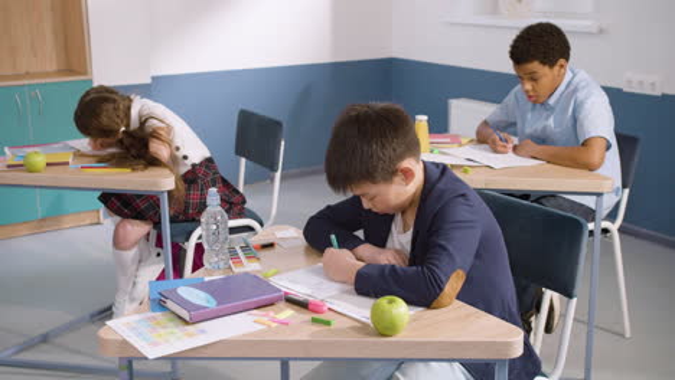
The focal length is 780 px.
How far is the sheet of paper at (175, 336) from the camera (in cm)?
151.3
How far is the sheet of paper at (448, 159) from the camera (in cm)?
293.0
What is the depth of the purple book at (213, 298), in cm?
161.8
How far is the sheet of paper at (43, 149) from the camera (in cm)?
305.5
